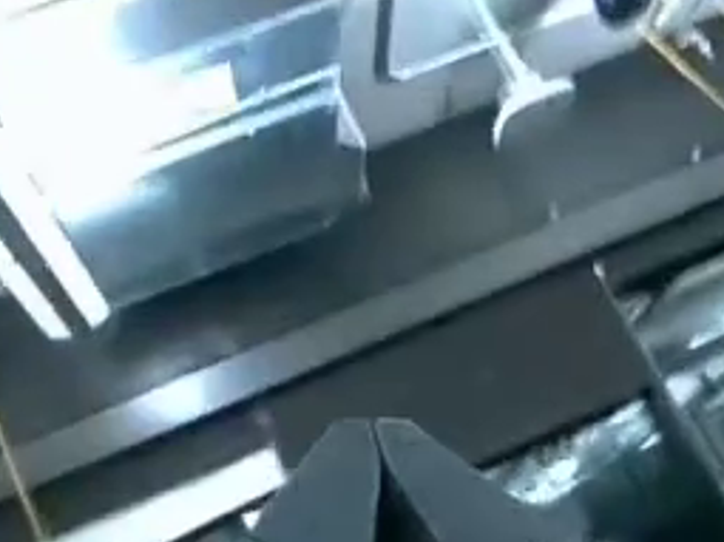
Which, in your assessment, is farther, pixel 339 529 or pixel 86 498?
pixel 86 498

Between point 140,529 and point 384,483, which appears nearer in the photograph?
point 384,483

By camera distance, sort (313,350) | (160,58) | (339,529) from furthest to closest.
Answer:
(313,350) → (160,58) → (339,529)

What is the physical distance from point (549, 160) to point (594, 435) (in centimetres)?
115.6

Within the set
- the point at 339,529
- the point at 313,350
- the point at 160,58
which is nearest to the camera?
the point at 339,529

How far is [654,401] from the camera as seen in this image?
375.9 cm

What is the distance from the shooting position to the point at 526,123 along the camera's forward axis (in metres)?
3.79

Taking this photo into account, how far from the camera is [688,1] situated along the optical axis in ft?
11.66

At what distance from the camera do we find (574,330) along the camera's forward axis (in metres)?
3.74

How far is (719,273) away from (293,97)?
2.02 metres

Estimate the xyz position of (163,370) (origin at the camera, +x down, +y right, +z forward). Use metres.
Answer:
(0.393, -0.790, 3.587)

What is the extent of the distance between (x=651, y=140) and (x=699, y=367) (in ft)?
3.10

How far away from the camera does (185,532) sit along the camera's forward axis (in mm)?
3569

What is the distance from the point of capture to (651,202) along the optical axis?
12.090 feet

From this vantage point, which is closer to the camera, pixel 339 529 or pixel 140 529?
pixel 339 529

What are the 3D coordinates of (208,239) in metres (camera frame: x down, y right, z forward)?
(-0.118, -0.586, 3.466)

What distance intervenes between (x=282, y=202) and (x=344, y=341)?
0.58 m

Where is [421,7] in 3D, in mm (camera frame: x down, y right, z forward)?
(-839, 183, 2978)

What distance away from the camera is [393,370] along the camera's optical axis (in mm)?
3670

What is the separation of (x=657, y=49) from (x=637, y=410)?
145.4 cm

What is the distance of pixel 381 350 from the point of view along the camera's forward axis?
3687 mm

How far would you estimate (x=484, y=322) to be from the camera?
3.73 m

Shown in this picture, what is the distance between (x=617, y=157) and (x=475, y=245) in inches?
26.34
